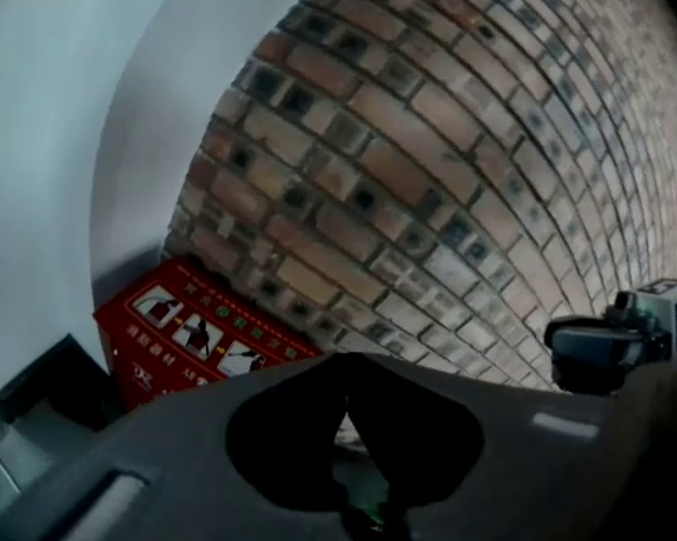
Query: Could you estimate how far the red fire extinguisher box at (203, 341) is from the camera?
Result: 292 mm.
Query: Along the viewing direction, how far away is the brick wall at (459, 115)?
Result: 233 mm.
